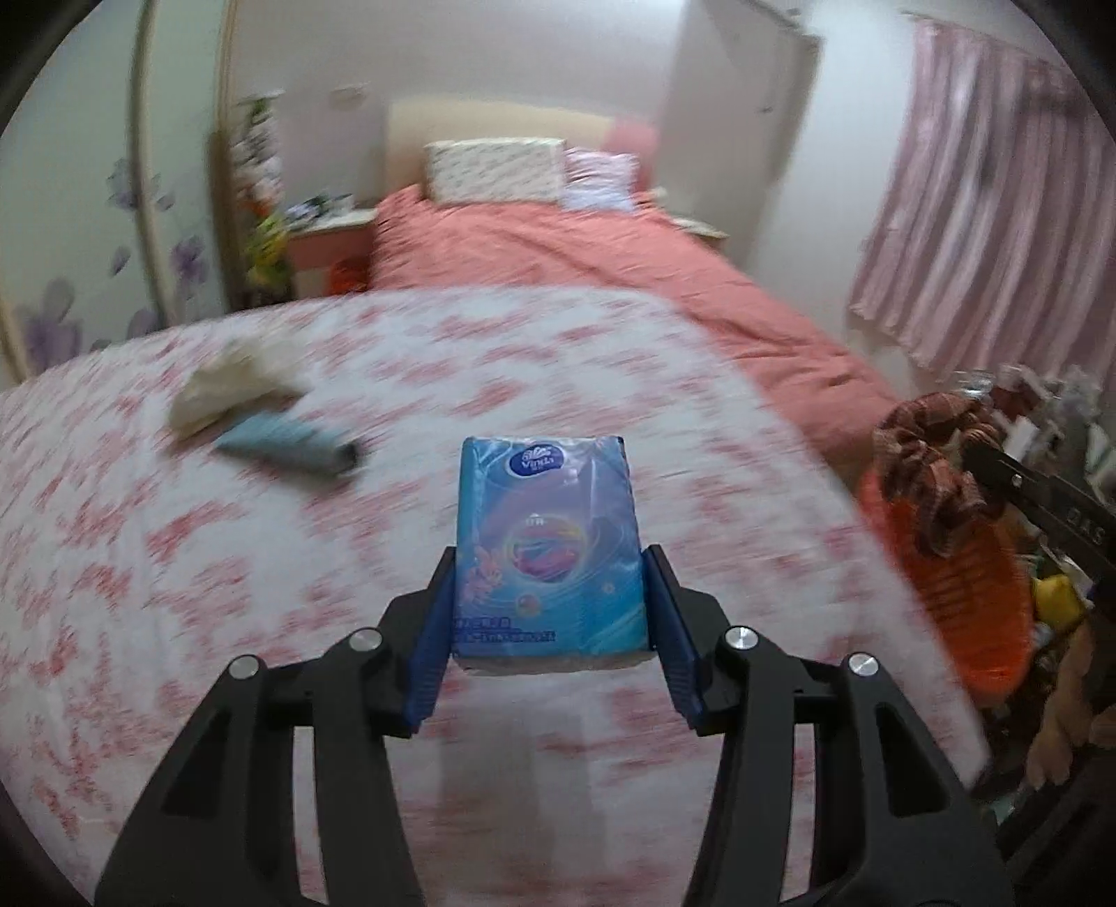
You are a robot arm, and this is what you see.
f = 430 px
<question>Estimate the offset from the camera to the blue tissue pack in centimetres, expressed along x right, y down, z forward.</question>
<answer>[-0.2, 2.3, 10.8]</answer>
